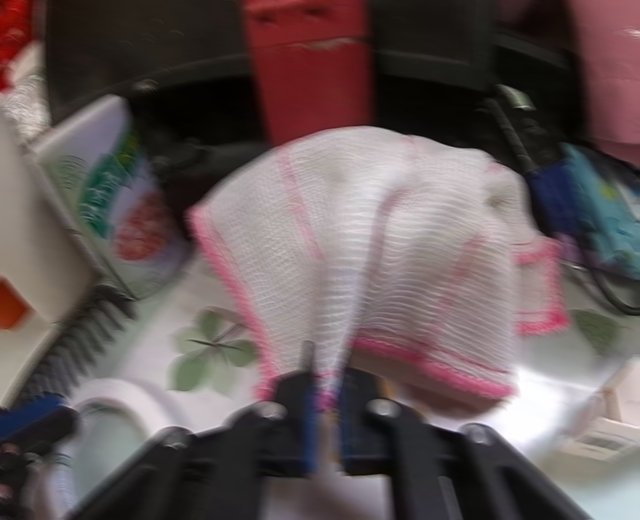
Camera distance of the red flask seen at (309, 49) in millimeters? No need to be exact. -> The z-distance from the camera to the red flask seen at (309, 49) is 102 millimeters.
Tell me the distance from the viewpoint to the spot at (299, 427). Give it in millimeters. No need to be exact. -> The spot at (299, 427) lies at roughly 69 millimeters from the camera.
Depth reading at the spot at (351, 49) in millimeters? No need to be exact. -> The spot at (351, 49) is at a depth of 107 millimeters.
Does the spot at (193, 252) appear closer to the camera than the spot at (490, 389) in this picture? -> no
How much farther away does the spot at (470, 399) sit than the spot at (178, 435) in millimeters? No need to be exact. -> The difference in camera distance, the spot at (470, 399) minus the spot at (178, 435), is 52 millimeters.
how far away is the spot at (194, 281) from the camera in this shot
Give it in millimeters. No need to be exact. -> Measured from the camera, the spot at (194, 281) is 186 millimeters away.
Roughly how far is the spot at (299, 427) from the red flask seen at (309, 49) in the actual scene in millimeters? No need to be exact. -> The estimated distance from the red flask seen at (309, 49) to the spot at (299, 427) is 132 millimeters.
